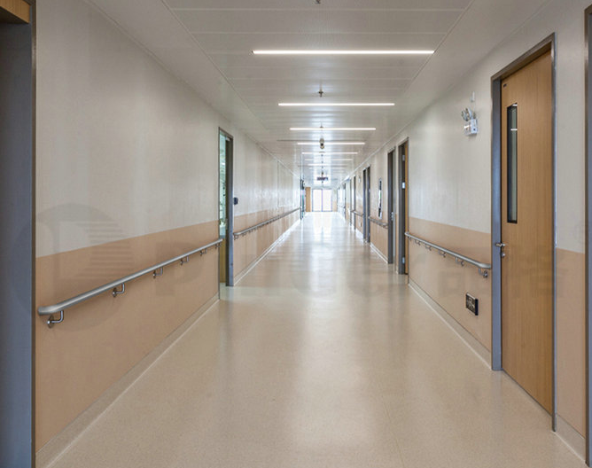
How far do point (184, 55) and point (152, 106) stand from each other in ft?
1.72

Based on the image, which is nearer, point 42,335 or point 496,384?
point 42,335

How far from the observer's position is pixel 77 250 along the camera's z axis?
306 centimetres

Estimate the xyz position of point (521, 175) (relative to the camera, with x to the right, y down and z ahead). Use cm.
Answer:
(169, -44, 380)

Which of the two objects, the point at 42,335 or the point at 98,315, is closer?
the point at 42,335

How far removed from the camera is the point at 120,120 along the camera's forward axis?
3762mm

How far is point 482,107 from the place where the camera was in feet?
14.9

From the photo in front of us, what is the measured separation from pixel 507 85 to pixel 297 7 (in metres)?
1.86

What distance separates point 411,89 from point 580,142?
3303 millimetres

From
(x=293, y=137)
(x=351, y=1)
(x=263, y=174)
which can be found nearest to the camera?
(x=351, y=1)

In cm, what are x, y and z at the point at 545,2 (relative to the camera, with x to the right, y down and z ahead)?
(156, -145, 319)

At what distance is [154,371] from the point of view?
13.8 ft

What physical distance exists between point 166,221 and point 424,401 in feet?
9.25

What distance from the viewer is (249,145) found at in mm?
10188

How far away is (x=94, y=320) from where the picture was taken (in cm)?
331

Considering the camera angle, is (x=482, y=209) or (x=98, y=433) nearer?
(x=98, y=433)

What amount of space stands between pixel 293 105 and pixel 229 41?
2749mm

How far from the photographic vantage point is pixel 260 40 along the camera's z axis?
13.3ft

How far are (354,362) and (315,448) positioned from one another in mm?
1581

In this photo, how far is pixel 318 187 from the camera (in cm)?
4653

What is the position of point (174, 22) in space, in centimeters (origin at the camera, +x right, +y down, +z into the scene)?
(-87, -151, 368)

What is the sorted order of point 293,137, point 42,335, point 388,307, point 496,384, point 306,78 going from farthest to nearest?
1. point 293,137
2. point 388,307
3. point 306,78
4. point 496,384
5. point 42,335

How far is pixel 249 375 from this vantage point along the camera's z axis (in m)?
4.07
